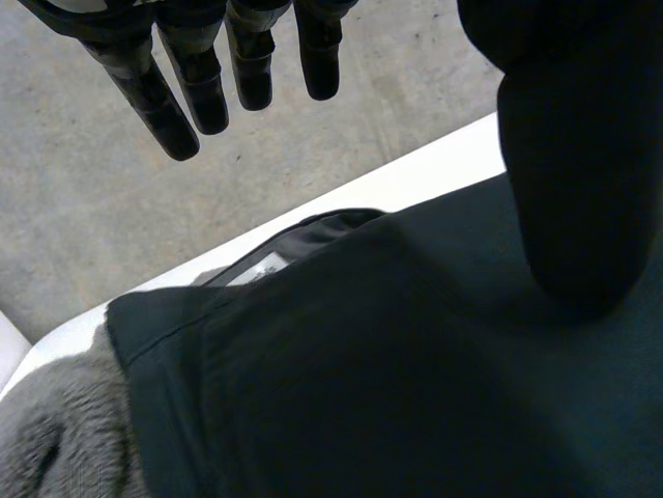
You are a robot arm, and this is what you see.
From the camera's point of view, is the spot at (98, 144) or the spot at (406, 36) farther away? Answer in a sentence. Of the spot at (406, 36) and the spot at (98, 144), the one sitting further away is the spot at (406, 36).
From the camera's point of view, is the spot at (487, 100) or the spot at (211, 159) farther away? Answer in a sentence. Of the spot at (211, 159) and the spot at (487, 100), the one sitting further away is the spot at (487, 100).
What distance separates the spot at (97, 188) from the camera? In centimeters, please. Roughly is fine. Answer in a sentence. From where the picture was taken, the spot at (97, 188) is about 52 cm away.
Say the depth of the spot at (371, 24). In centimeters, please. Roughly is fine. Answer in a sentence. The camera is separated from the spot at (371, 24) by 57 cm.
